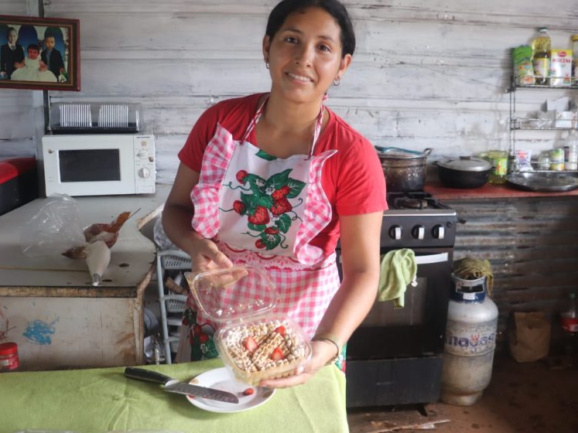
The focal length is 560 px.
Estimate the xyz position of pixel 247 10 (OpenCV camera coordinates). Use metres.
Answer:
(-0.23, -1.13, 3.05)

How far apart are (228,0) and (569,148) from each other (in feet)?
7.26

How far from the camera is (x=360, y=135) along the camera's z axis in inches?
53.3

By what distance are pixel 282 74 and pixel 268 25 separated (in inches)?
6.1

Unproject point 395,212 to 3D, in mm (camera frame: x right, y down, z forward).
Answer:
(514, -21, 2709)

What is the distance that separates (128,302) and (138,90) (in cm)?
198

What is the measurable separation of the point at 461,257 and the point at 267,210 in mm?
2446

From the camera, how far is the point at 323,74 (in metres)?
1.28

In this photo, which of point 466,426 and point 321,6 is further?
point 466,426

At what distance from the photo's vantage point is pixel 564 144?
3500mm

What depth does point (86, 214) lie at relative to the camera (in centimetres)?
244

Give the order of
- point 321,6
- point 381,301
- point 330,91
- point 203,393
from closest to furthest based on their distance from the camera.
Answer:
point 203,393 → point 321,6 → point 381,301 → point 330,91

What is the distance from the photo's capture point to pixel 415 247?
2764 mm

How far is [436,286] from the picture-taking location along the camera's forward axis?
2849 millimetres

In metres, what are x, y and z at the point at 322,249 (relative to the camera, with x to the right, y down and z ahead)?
(0.08, 0.08, 1.42)

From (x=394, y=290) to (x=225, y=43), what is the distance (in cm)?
161

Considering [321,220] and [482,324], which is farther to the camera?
[482,324]

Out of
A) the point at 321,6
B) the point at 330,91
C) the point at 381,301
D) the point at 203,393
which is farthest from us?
the point at 330,91

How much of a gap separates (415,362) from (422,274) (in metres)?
0.48

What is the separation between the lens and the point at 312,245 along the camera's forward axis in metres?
1.41

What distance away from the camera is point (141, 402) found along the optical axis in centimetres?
105

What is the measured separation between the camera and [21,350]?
1348 millimetres

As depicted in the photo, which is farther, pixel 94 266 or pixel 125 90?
pixel 125 90
